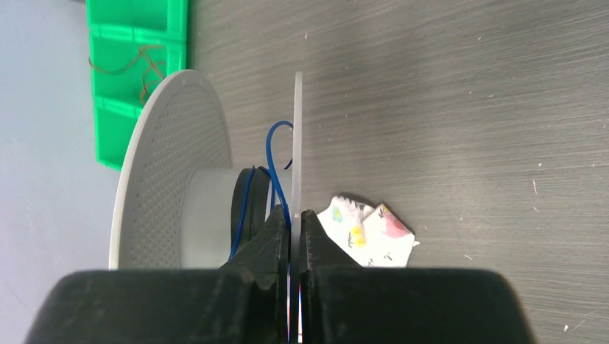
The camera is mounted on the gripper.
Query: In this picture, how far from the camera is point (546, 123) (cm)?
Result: 33.6 cm
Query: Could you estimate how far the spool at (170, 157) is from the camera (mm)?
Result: 150 mm
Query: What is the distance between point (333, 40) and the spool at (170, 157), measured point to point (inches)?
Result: 13.4 in
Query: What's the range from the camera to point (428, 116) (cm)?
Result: 39.0 cm
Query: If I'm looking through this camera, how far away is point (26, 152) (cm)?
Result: 60.1 cm
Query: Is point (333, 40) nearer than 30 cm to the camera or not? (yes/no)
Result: no
